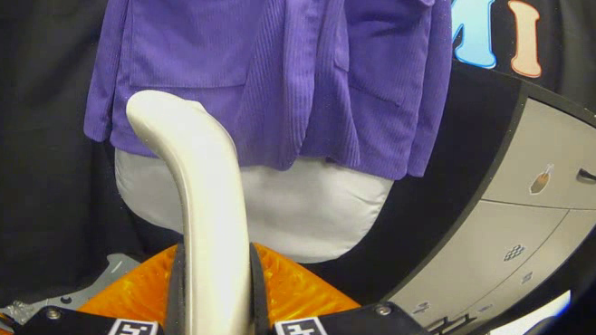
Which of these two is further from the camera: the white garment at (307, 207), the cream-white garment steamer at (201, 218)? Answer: That's the white garment.
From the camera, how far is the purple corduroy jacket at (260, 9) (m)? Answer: It's about 0.243 metres away.
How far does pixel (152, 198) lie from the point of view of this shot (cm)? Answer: Close to 37.0 centimetres.
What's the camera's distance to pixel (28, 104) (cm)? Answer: That's 51.9 centimetres.
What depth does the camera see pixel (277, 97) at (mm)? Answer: About 262 millimetres from the camera.
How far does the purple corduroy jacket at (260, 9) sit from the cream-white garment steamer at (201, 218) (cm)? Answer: roughly 23.3 centimetres
